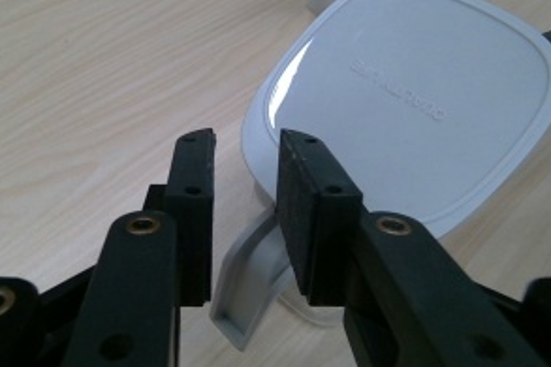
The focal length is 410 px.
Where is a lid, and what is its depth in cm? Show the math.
Location: (418, 78)
Edge pixels: (304, 34), (495, 187)
Size in the image = sqrt((495 - 304)^2 + (187 - 34)^2) = 245 px
Physical size: about 8.5 cm
Distance from the camera = focal length * physical size / size in the image = 410 * 8.5 / 245 = 14.2 cm
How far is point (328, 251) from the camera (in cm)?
8.4
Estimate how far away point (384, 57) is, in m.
0.148
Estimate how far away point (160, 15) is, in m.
0.361
